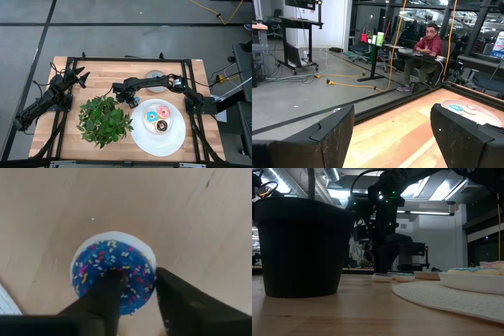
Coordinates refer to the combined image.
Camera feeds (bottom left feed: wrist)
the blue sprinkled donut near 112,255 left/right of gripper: Left.
